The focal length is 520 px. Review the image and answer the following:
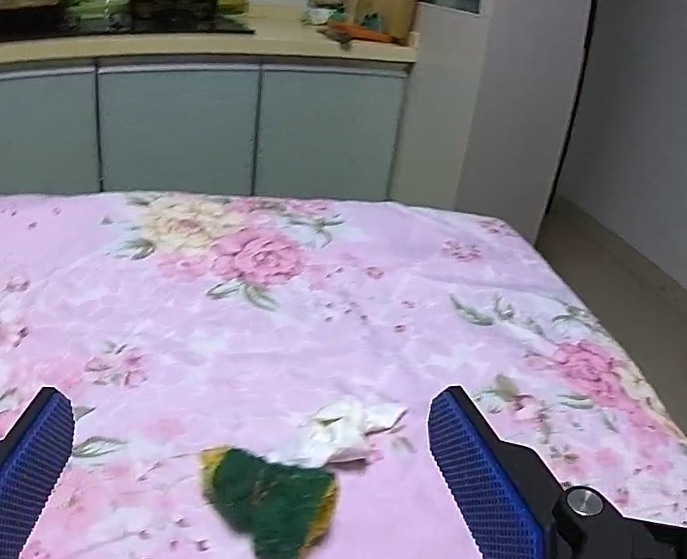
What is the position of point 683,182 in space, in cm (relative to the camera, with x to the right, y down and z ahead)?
(148.5, -38.3, 185.7)

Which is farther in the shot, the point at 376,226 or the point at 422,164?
the point at 422,164

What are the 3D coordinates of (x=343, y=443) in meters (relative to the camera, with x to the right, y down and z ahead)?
(0.002, 0.086, 0.267)

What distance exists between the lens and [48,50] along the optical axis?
0.86 meters

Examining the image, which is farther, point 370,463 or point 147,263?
point 147,263

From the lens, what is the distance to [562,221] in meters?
2.48

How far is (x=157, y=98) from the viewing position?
1014mm

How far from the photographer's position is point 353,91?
1193mm

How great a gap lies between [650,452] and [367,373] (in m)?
0.22

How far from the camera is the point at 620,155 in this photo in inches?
84.60

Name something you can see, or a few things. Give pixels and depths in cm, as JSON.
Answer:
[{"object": "green wrapper", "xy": [271, 502], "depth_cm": 21.8}, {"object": "pink tablecloth", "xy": [248, 289], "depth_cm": 40.0}, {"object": "crumpled white tissue", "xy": [345, 432], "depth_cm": 27.1}]

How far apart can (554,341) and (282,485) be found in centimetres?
27.9

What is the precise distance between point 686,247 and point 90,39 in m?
2.27

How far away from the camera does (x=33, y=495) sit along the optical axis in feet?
0.26

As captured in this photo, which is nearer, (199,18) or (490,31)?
(490,31)

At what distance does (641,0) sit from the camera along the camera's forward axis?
1.79 metres

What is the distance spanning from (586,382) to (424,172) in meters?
0.93

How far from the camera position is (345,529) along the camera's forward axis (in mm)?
245
